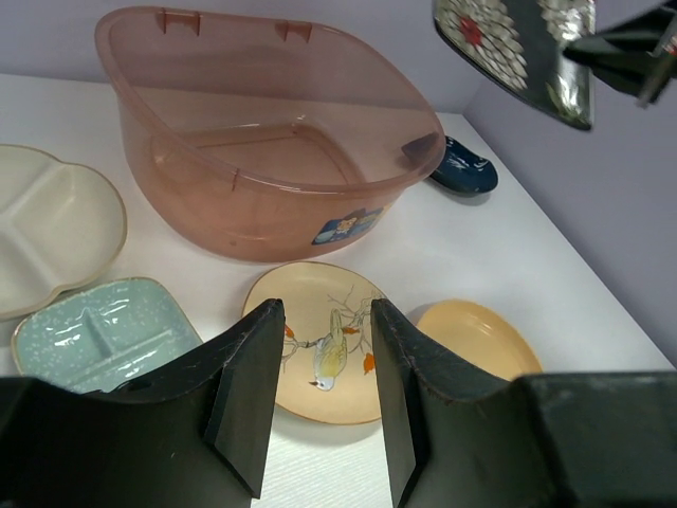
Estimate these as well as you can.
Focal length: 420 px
- estimated depth of point (386, 227): 25.3 inches
- point (268, 414) camera depth: 4.7 inches
- point (3, 201) range from camera: 15.6 inches
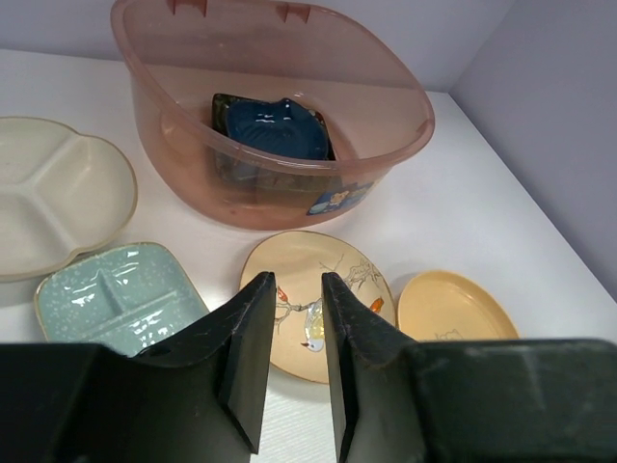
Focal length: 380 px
- estimated depth of point (366, 259): 20.2 inches
- point (107, 58) camera depth: 23.3 inches
- point (557, 139) range from camera: 30.5 inches
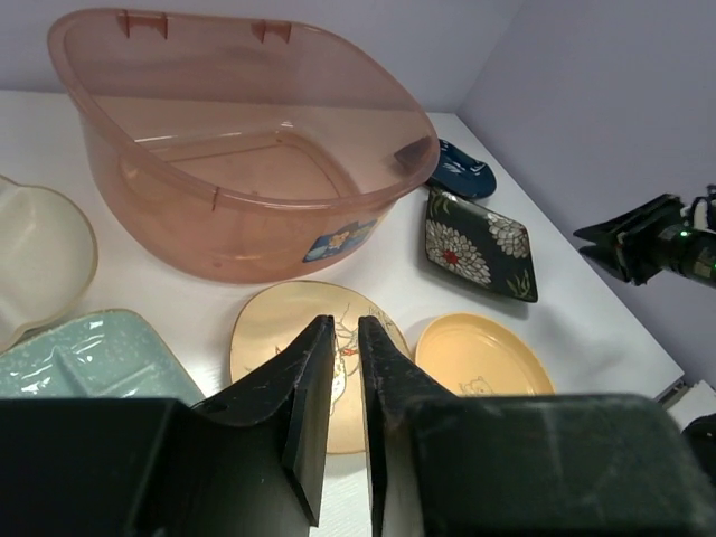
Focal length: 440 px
- estimated depth of point (238, 140): 25.4 inches
- point (670, 184) camera depth: 28.1 inches
- point (302, 322) range from camera: 19.3 inches
